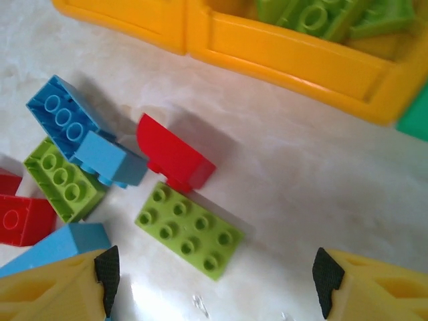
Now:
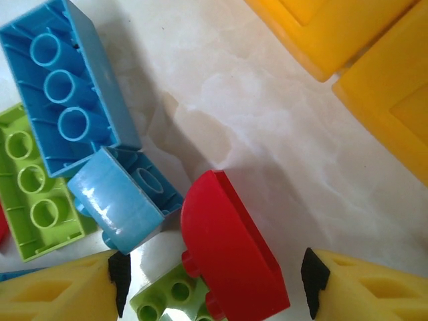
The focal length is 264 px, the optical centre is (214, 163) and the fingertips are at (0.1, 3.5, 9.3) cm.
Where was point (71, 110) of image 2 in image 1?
[72, 125]
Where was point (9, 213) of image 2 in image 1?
[52, 201]
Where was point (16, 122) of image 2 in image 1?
[45, 153]
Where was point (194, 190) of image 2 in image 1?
[139, 125]
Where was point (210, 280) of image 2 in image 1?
[164, 165]
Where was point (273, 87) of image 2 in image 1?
[177, 77]
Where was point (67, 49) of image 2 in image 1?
[63, 99]
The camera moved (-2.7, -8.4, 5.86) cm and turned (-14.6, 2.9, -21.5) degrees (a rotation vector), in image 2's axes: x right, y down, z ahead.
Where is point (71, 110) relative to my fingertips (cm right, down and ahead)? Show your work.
Same point in image 1: (72, 125)
Lens distortion: small
Corrected for the turn = (72, 125) rotated by (14.6, -2.9, 21.5) degrees = (80, -10)
Shift in y = -10 - 110 = -120 px
Pixels from centre = -10 - 163 = -173 px
Depth = (focal length * move down - pixels from centre * move ahead) / shift = (264 * (-8.4) - (-173) * 5.86) / (-120) = (-2217.6 - (-1013.78)) / (-120) = -1203.82 / (-120) = 10.0 cm
Right of the camera = (x - centre x) * depth / focal length = (71 - 214) * 10.0 / 264 = -5.4 cm
Down from the camera = (y - centre y) * depth / focal length = (110 - 163) * 10.0 / 264 = -2.0 cm
Offset = (right, down, depth) - fingertips = (-5.4, -2.0, 10.0) - (0.1, 3.5, 9.3) = (-5.5, -5.5, 0.7) cm
Between the fingers? no
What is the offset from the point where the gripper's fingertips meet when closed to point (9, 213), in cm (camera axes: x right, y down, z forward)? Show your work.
Same point in image 1: (52, 201)
Lens distortion: small
Corrected for the turn = (52, 201) rotated by (14.6, -2.9, 21.5) degrees = (39, 66)
Shift in y = 66 - 213 = -147 px
Pixels from centre = 66 - 163 = -97 px
Depth = (focal length * move down - pixels from centre * move ahead) / shift = (264 * (-8.4) - (-97) * 5.86) / (-147) = (-2217.6 - (-568.42)) / (-147) = -1649.18 / (-147) = 11.2 cm
Right of the camera = (x - centre x) * depth / focal length = (9 - 214) * 11.2 / 264 = -8.7 cm
Down from the camera = (y - centre y) * depth / focal length = (213 - 163) * 11.2 / 264 = 2.1 cm
Offset = (right, down, depth) - fingertips = (-8.7, 2.1, 11.2) - (0.1, 3.5, 9.3) = (-8.8, -1.4, 1.9) cm
Between the fingers? no
